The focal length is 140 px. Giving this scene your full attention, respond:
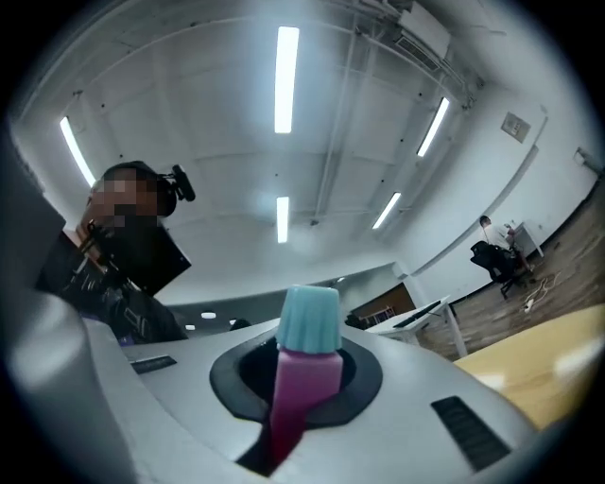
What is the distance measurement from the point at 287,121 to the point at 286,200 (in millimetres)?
1483

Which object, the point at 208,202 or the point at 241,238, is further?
the point at 241,238

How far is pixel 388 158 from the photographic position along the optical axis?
10.931 feet

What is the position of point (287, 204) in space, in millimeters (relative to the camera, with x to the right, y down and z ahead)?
(-297, -796, 2952)

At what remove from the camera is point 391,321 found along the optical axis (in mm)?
1237

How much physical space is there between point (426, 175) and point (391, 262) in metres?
3.66

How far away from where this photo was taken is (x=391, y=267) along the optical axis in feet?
19.16

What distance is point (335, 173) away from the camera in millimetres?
3417

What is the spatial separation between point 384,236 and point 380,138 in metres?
4.27

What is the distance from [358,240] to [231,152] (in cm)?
549.3

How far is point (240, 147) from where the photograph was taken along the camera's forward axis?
8.355ft

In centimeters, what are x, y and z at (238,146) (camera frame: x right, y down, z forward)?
(-131.3, -198.5, 252.0)

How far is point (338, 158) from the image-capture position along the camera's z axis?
3.11 m

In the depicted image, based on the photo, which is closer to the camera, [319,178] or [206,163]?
[206,163]

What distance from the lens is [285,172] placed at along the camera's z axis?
10.707ft

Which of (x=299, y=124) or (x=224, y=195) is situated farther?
(x=224, y=195)

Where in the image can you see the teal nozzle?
(310,317)

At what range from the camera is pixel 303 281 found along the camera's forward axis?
4719 mm
